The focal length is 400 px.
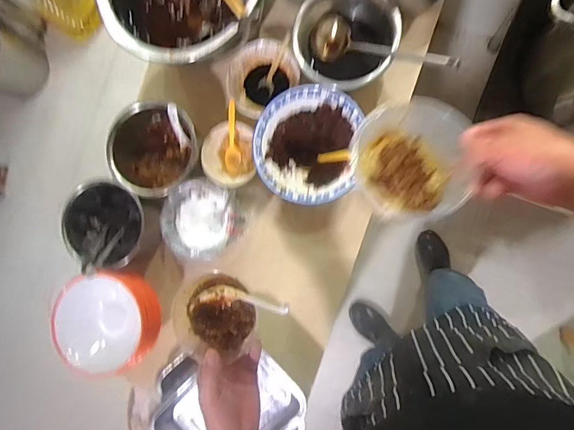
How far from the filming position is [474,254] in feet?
4.44

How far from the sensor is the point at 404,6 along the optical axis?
2.341 feet

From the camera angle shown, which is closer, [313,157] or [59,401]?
[313,157]

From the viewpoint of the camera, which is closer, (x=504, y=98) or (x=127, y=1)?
(x=127, y=1)

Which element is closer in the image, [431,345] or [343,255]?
[431,345]

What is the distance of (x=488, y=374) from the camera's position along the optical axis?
0.49m

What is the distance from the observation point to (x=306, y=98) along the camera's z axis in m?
0.69

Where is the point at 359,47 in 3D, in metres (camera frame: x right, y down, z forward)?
(0.133, -0.303, 0.729)

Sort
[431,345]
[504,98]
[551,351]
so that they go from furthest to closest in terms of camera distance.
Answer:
[551,351], [504,98], [431,345]

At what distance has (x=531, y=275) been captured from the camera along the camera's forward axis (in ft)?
4.31

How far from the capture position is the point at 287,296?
0.74 m

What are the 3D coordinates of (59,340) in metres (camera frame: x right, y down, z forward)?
(-0.384, 0.211, 0.689)

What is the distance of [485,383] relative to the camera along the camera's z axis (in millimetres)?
463

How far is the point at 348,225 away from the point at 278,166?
0.546 ft

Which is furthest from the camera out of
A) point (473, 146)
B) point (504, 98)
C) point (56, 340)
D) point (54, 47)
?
point (54, 47)

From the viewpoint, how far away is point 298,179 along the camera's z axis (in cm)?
71.6

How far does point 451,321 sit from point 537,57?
0.68 metres

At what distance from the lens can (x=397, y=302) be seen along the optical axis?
1.41m

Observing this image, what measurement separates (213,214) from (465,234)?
37.22 inches

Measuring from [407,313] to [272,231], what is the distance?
833 mm

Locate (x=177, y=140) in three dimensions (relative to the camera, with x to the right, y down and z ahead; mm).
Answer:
(-205, -140, 763)

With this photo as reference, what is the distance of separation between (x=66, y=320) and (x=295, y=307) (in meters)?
0.39

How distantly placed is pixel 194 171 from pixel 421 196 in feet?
1.33
